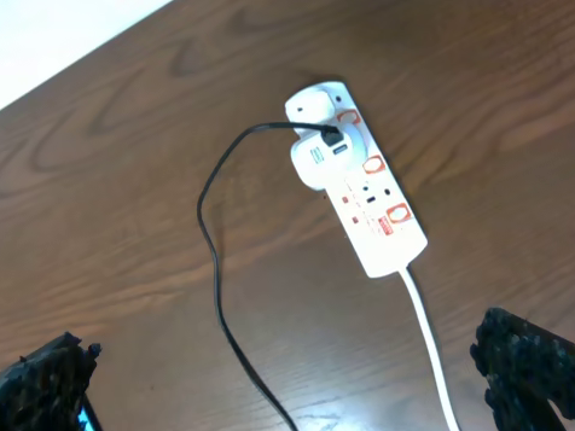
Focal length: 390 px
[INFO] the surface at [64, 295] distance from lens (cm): 48.6
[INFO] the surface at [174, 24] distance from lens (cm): 48.9
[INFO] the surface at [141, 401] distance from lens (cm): 44.7
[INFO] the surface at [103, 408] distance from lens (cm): 45.7
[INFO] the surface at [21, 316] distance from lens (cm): 49.7
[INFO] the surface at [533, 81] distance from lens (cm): 38.9
